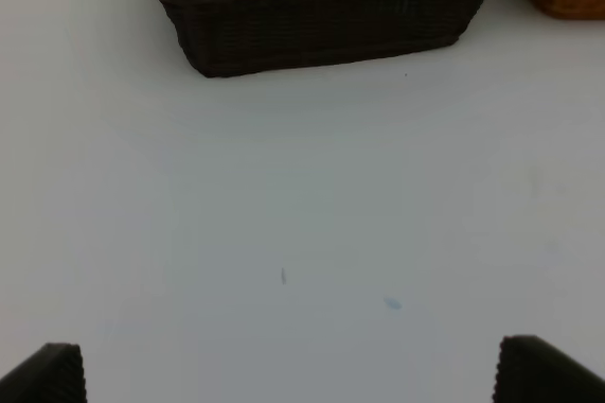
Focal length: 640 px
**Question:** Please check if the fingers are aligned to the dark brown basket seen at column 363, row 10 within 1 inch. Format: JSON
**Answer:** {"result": false}

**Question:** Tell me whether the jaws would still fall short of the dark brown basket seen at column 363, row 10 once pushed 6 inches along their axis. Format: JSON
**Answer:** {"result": true}

